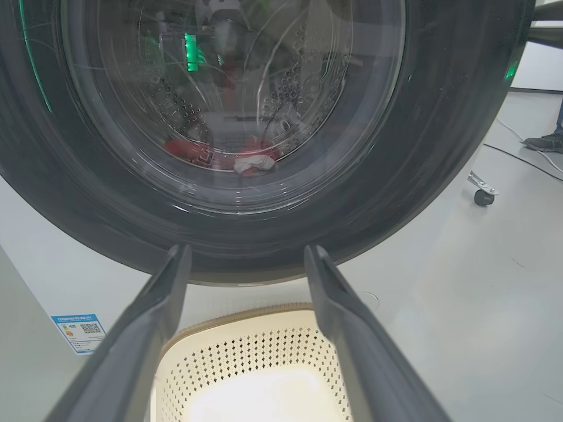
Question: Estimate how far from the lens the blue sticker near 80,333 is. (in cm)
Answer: About 39.0 centimeters

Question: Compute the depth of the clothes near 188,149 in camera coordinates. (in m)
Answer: About 0.345 meters

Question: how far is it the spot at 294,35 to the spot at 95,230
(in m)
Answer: About 0.274 meters

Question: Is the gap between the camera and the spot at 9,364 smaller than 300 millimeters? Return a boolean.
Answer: False

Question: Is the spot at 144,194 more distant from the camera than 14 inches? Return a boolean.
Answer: False

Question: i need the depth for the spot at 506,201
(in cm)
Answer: About 100.5 centimeters

